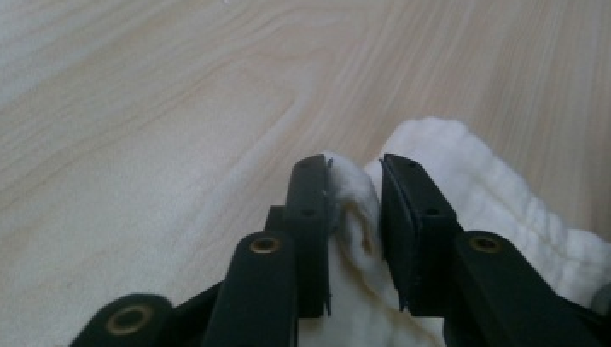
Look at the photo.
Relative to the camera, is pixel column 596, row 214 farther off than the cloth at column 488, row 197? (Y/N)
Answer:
Y
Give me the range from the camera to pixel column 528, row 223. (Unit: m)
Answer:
0.112 meters
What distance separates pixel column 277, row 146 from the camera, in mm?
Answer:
127 millimeters
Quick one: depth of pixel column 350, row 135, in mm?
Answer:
138 millimeters
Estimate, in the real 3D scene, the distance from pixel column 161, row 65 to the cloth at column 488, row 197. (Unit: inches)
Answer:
4.6 inches
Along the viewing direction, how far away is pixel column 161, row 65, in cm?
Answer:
12.8 centimeters
